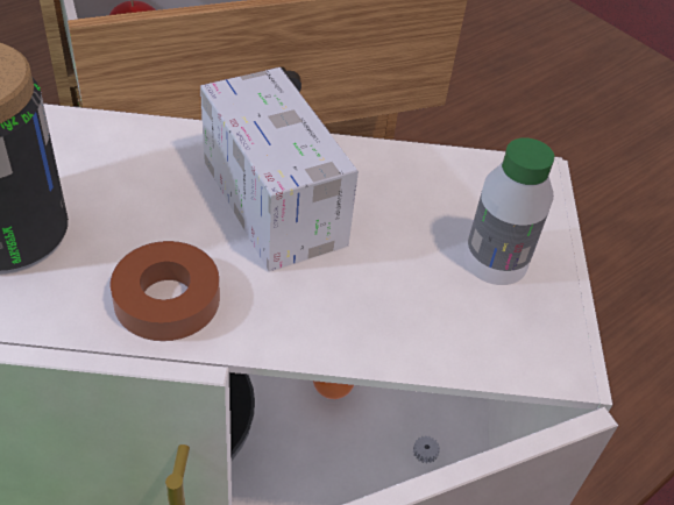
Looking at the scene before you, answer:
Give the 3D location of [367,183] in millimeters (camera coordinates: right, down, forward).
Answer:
(23, -53, 640)

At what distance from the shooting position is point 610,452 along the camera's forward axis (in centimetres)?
83.6

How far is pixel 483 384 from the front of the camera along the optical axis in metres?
0.523

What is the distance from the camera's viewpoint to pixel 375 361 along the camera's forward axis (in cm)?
52.8

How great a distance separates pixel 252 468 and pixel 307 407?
8.5 cm

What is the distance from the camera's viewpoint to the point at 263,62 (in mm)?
785

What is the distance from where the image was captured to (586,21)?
1382 millimetres

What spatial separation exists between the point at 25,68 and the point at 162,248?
141 millimetres

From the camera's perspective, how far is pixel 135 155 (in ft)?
2.101

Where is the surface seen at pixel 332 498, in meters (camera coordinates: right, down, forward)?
(-0.004, 0.225, 0.771)

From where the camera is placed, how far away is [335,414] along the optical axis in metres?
0.831

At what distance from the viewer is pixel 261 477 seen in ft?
2.555

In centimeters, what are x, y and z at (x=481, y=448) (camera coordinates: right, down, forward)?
(14.0, 19.0, 81.8)

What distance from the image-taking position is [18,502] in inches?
25.35

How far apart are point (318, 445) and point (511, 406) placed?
7.41 inches

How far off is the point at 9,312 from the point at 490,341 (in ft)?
1.010

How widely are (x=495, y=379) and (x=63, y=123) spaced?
1.265 feet
